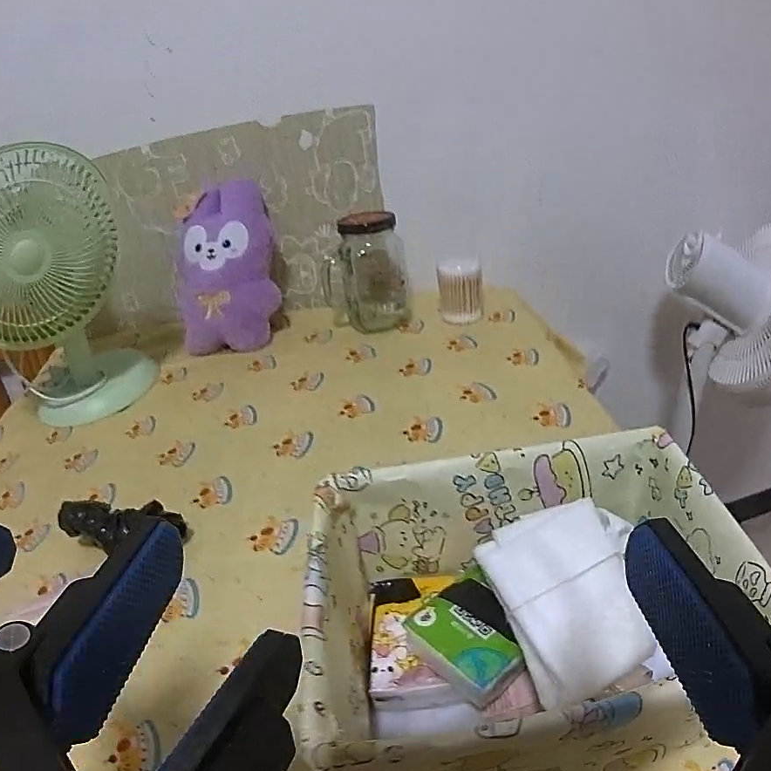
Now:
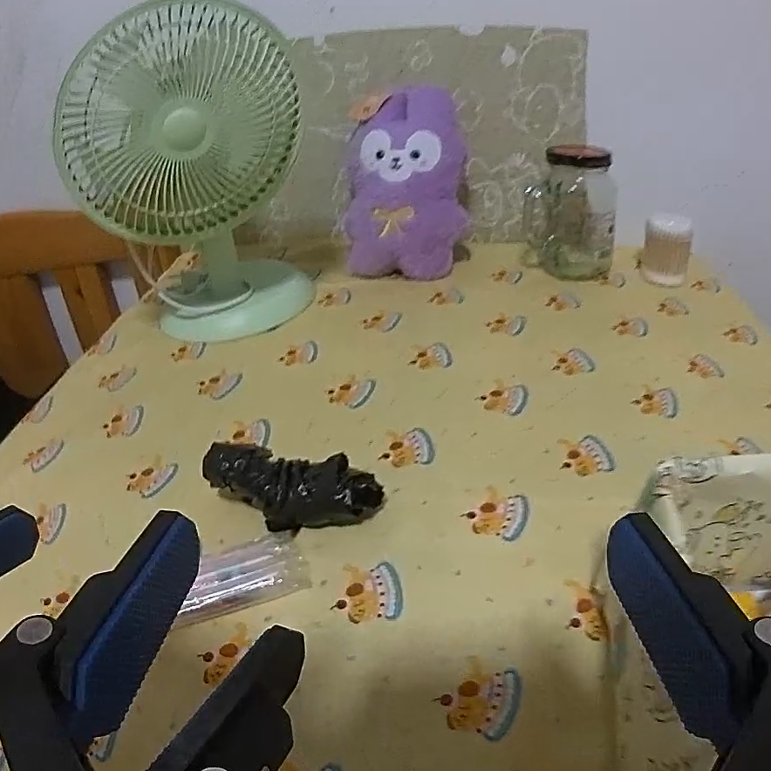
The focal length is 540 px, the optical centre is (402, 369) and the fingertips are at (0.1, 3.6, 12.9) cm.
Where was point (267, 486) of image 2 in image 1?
[102, 530]
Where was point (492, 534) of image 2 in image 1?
[267, 550]
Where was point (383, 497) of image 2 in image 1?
[189, 531]
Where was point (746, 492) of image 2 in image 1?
[406, 494]
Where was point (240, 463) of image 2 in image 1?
[81, 514]
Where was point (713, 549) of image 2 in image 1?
[404, 542]
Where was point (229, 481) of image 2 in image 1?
[79, 529]
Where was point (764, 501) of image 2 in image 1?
[428, 500]
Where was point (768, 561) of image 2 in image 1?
[465, 549]
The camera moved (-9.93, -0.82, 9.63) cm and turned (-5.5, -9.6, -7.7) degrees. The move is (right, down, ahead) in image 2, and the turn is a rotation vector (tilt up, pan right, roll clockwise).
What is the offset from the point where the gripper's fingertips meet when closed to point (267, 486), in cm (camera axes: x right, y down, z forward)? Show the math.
In image 1: (102, 530)
Lens distortion: too large to triangulate
Depth by eye ≈ 29.5 cm
Right of the camera ≈ -7.7 cm
Down from the camera ≈ 6.7 cm
Offset = (right, down, depth) − fingertips = (-7.7, 6.7, 29.5) − (0.1, 3.6, 12.9) = (-7.8, 3.1, 16.6) cm
Would the fingertips close on that exact spot? no
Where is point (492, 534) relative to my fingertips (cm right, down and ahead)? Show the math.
In image 1: (267, 550)
Lens distortion: too large to triangulate
Depth by eye ≈ 29.2 cm
Right of the camera ≈ 5.1 cm
Down from the camera ≈ 9.3 cm
Offset = (right, down, depth) − fingertips = (5.1, 9.3, 29.2) − (0.1, 3.6, 12.9) = (5.0, 5.7, 16.3) cm
Would the fingertips close on that exact spot? no
